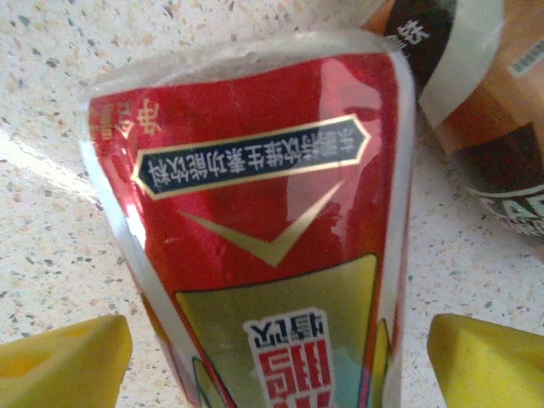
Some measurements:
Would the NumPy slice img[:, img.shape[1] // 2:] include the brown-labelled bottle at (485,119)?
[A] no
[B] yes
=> B
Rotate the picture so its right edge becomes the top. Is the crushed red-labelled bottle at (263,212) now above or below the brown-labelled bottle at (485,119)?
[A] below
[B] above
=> A
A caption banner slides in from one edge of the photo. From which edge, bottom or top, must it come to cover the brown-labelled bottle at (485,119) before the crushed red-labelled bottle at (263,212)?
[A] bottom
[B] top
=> B
